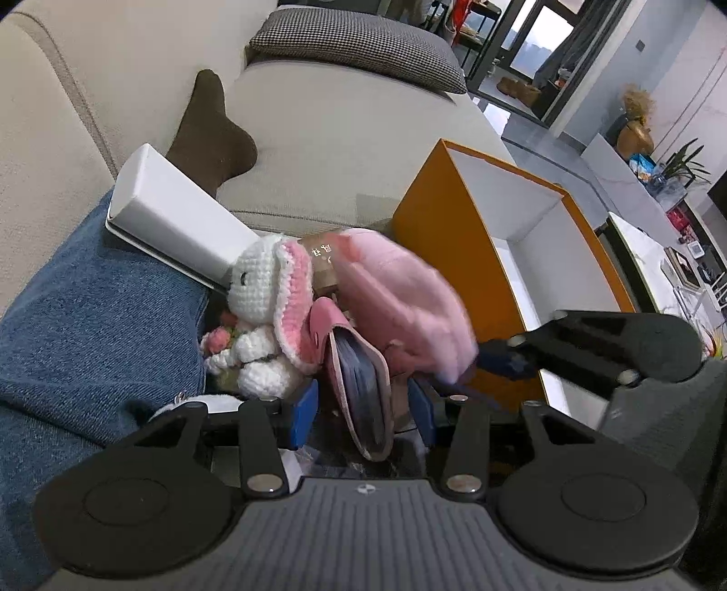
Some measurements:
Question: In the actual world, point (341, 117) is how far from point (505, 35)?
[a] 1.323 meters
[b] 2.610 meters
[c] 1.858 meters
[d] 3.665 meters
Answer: [c]

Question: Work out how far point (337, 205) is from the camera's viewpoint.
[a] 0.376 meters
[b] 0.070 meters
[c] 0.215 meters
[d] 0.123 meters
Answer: [a]

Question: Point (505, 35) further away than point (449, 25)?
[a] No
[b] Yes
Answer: [b]

